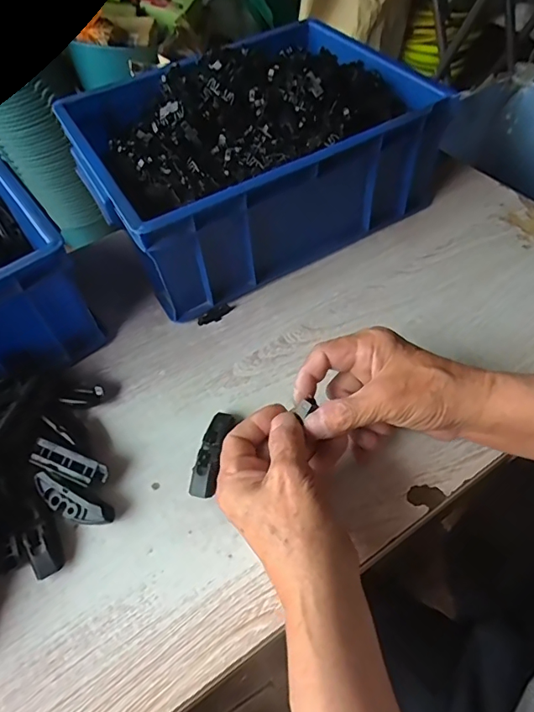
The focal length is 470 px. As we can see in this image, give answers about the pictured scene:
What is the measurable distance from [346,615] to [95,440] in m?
0.251

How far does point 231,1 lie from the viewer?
185.5 cm

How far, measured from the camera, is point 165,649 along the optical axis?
312 mm

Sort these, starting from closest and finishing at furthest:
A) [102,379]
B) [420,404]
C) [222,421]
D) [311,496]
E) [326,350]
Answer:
[311,496] → [420,404] → [326,350] → [222,421] → [102,379]

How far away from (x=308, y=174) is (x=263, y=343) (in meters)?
0.159

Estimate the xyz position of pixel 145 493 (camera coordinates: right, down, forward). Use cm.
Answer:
(-9.7, 11.0, 37.6)

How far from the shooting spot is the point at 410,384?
31.9cm

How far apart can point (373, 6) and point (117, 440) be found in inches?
60.77

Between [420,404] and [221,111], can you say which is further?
[221,111]

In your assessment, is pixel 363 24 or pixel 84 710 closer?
pixel 84 710

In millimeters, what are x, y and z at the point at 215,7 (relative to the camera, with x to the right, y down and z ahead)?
(-203, -1371, 1851)

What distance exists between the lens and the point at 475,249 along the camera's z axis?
19.63 inches

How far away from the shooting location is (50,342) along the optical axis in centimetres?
42.5

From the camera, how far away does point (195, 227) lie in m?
0.393

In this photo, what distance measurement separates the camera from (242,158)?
0.449 meters

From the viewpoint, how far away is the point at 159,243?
389mm

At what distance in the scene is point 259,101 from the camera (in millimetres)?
460

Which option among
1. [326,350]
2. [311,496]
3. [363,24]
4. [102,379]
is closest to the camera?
[311,496]

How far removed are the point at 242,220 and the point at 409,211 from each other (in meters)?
0.228

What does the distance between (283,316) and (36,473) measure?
0.851 ft

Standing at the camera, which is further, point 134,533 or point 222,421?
point 222,421

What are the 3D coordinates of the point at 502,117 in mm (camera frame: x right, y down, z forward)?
(418, -422, 835)

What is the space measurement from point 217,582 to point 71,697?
111mm
